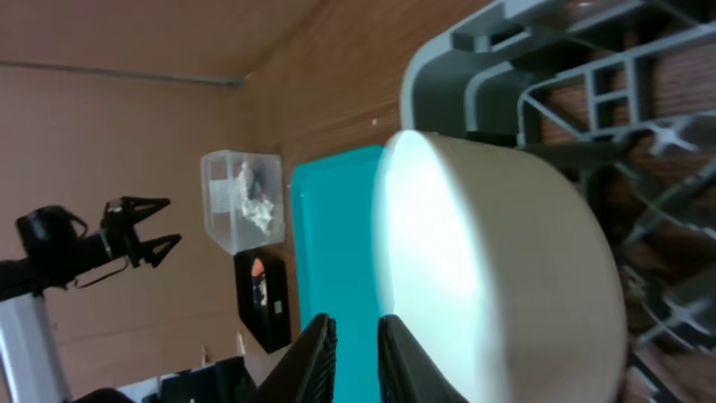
**Question:** Distance from the jaw tips to the teal tray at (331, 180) along the approach axis, in centimetres? Spell it out.
**Answer:** Thirty-nine centimetres.

**Question:** Would you need to slide right to line up with the teal tray? Write 1 for yes and 0 for no.
**Answer:** 0

